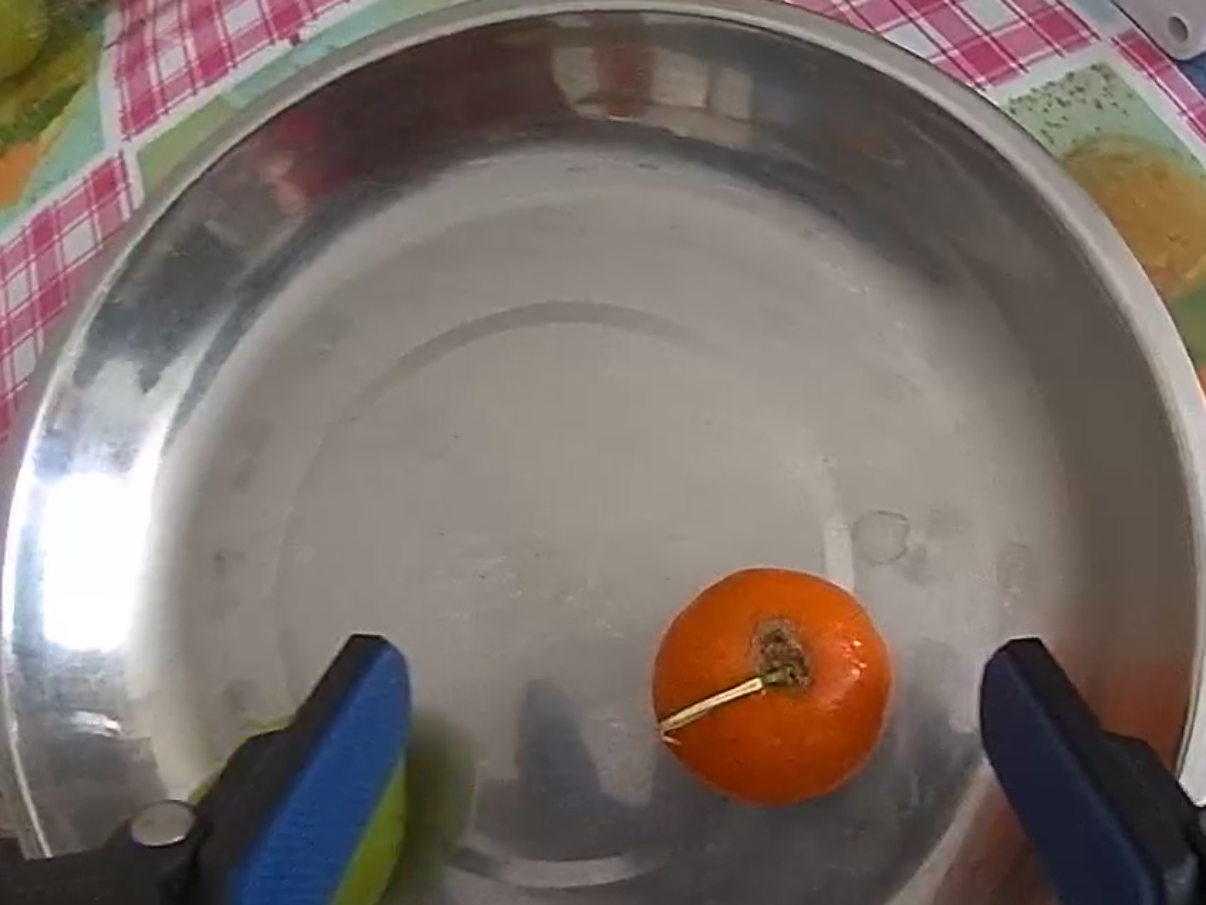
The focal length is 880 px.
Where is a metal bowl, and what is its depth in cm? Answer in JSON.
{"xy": [564, 307], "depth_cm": 18.1}
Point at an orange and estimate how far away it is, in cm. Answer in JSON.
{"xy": [777, 665], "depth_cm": 12.0}
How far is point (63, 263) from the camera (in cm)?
20.4
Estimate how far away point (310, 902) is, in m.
0.074
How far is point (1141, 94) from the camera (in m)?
0.188
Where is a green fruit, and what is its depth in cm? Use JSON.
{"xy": [3, 6], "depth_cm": 21.2}
